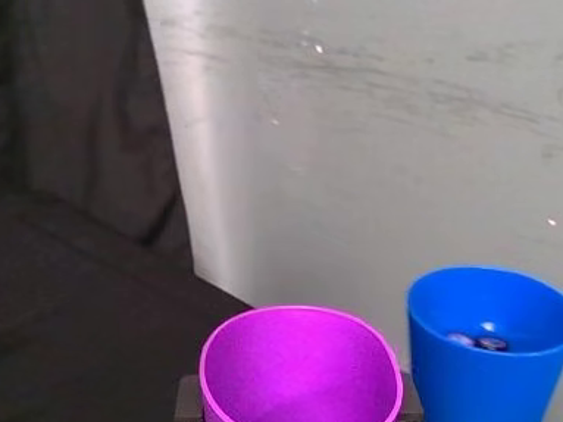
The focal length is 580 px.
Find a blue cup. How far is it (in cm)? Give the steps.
Position in the image: (488, 363)
Opposite edges: (409, 341), (552, 399)
Apparent size = √((552 - 409)² + (399 - 341)²) = 154 px
Physical size ≈ 5.4 cm
Depth = focal length × physical size / apparent size = 580 × 5.4 / 154 = 20.3 cm
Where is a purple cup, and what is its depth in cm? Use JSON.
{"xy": [299, 408], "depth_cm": 17.5}
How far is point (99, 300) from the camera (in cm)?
55.6
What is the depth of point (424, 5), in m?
0.608
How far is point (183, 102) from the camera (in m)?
0.985
